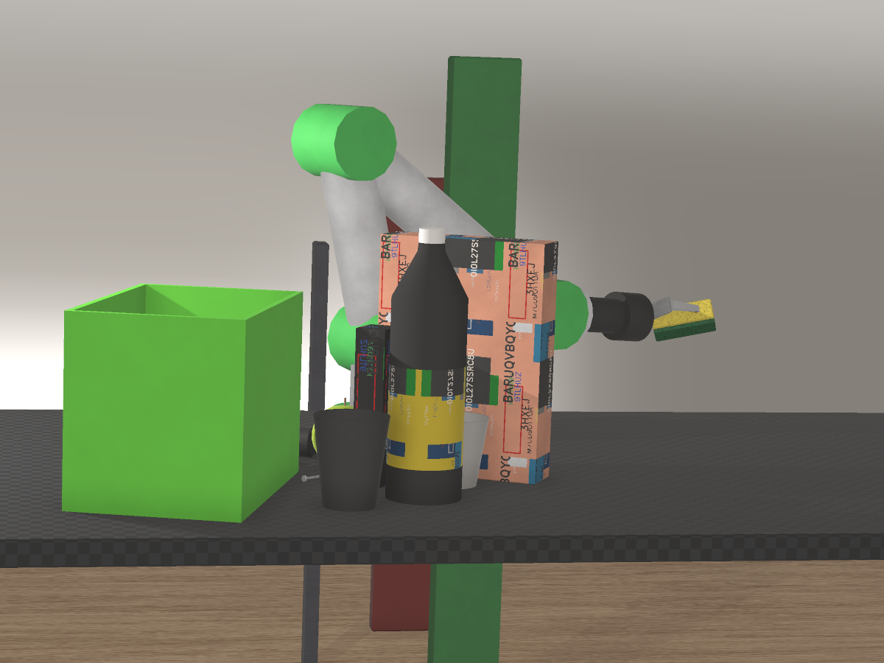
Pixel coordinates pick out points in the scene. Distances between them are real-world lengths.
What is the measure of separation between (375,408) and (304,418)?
0.49m

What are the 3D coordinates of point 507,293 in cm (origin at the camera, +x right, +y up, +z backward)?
(7.9, 4.5, -256.2)

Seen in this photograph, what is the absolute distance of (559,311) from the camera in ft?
9.73

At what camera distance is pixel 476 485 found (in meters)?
2.56

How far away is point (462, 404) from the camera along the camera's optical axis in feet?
8.04

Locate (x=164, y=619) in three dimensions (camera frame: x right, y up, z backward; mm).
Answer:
(-691, -719, -5357)

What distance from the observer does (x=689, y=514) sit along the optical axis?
2.44 m

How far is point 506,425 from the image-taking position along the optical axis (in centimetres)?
258.1

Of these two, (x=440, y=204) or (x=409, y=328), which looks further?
(x=440, y=204)

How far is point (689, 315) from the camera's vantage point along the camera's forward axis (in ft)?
10.37

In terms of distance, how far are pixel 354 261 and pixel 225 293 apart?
270mm

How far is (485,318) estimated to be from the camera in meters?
2.58

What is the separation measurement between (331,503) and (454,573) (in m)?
2.12

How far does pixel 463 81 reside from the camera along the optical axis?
4354 mm

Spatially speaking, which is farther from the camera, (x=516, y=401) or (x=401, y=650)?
(x=401, y=650)

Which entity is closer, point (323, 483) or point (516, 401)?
point (323, 483)

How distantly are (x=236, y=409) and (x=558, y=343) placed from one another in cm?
77.5
